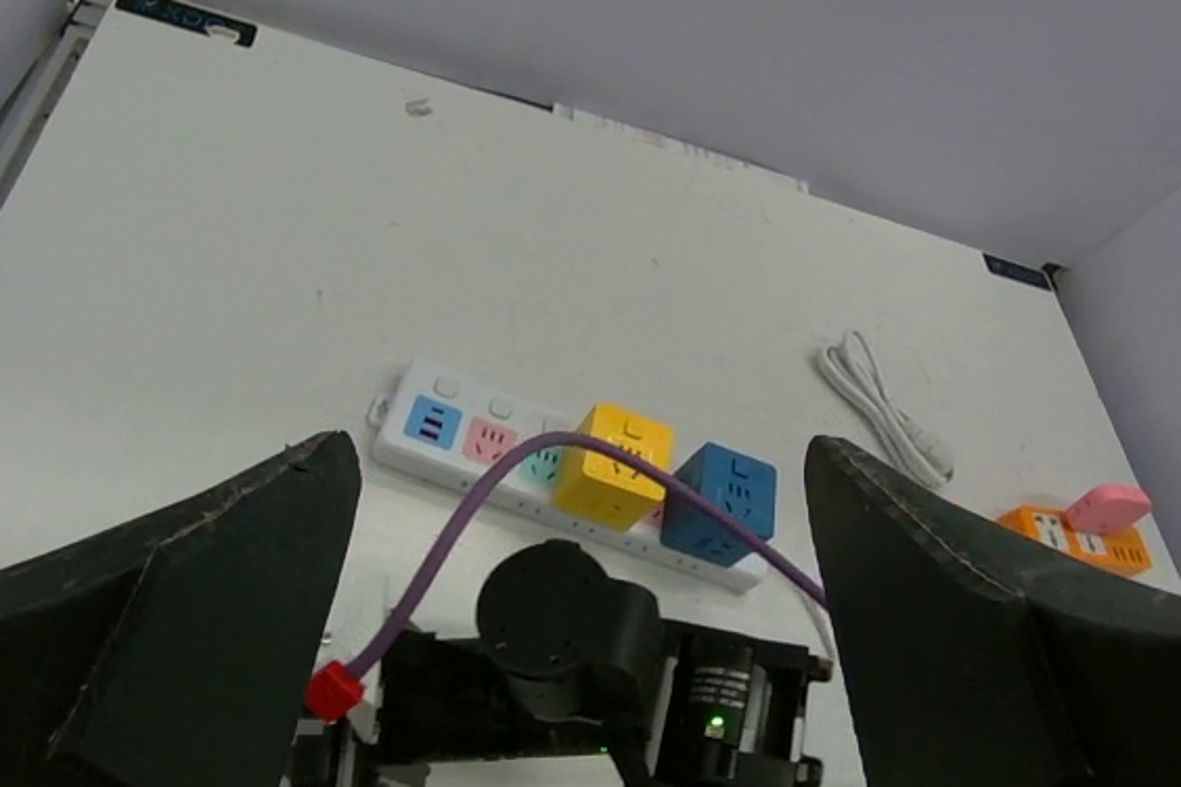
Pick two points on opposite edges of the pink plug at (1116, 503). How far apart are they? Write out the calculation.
Actual size ~ 6.4 cm
Edges: (1080, 531), (1137, 488)
Size in the image = sqrt((1137 - 1080)**2 + (531 - 488)**2) = 71 px
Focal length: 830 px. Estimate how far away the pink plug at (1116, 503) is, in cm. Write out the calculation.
Depth = focal length * actual size / size in the image = 830 * 6.4 / 71 = 74.8 cm
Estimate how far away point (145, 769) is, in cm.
8.4
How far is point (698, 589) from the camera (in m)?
0.618
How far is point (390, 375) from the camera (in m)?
0.612
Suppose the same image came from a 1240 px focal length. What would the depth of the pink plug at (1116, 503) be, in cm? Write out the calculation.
Depth = focal length * actual size / size in the image = 1240 * 6.4 / 71 = 111.8 cm
